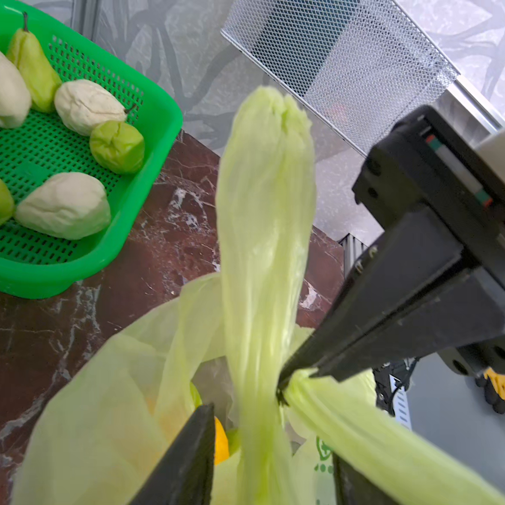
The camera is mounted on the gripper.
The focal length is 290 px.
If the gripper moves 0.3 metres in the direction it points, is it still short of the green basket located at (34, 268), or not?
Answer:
no
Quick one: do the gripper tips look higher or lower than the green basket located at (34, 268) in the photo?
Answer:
lower
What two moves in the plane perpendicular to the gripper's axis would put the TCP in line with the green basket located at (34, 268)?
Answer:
left 0.18 metres; down 0.02 metres
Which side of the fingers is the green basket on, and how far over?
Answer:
left 0.18 metres
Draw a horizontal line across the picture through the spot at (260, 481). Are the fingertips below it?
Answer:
no
